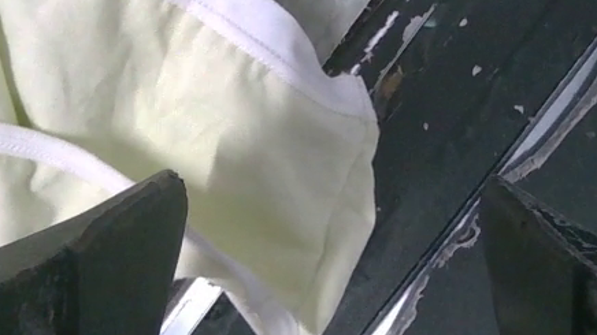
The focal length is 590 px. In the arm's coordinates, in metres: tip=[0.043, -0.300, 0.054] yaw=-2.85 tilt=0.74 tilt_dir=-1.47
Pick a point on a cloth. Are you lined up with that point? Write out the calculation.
Cloth: at (28, 55)
Where the gripper would land if it went straight down: (320, 160)
Gap right in the image ≈ -0.074 m
Gap up in the image ≈ 0.031 m
Image right, in the arm's axes = (cos(yaw), sin(yaw)) = (cos(-2.85), sin(-2.85)) = (-0.958, -0.287)
Image up, in the arm's axes = (-sin(yaw), cos(yaw)) = (0.287, -0.958)
Move = gap right * image right + gap up * image up = -0.074 * (-0.958, -0.287) + 0.031 * (0.287, -0.958) = (0.080, -0.008) m
Target = tip + move = (0.043, -0.300) + (0.080, -0.008) = (0.123, -0.308) m
Length of the move = sqrt(0.080^2 + (-0.008)^2) = 0.080 m
Lined up (within 0.02 m)? 0.080 >= 0.02, so no
